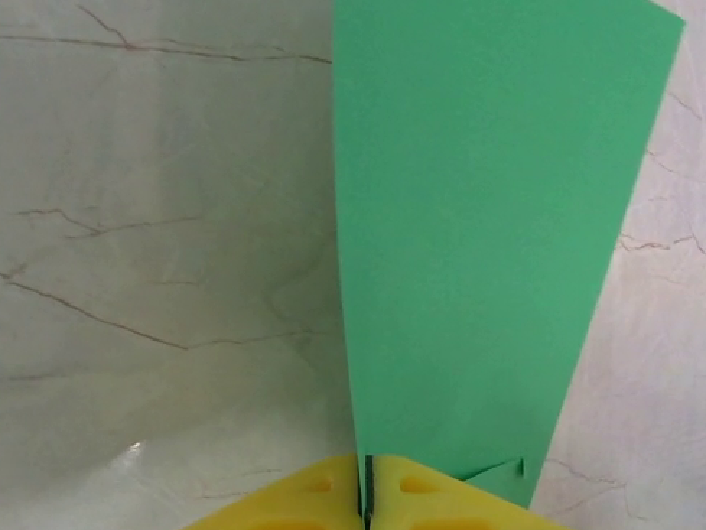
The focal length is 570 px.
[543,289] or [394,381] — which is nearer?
[394,381]

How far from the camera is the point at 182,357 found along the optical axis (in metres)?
0.10

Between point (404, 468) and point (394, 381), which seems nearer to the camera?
point (404, 468)

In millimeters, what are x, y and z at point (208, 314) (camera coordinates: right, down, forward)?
(-26, 9, 103)

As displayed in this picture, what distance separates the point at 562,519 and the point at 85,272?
16.0 cm

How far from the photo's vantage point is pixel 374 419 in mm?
131

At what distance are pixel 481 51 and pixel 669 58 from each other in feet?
0.21

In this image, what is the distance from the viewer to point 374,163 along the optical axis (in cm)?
11.8

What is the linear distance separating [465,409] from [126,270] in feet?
0.30

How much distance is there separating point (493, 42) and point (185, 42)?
0.225 ft

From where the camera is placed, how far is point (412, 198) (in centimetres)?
12.4

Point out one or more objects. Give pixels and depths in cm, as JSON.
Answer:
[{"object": "pale desk", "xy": [97, 213], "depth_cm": 9.0}]

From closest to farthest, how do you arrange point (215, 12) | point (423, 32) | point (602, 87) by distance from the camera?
point (215, 12)
point (423, 32)
point (602, 87)

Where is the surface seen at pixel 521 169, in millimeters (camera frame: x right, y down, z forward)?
(42, -23, 139)

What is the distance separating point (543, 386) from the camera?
0.525 ft

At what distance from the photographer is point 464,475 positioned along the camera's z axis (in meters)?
0.15

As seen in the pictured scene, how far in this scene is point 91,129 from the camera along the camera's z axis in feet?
0.29

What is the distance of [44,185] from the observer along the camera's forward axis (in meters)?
0.09
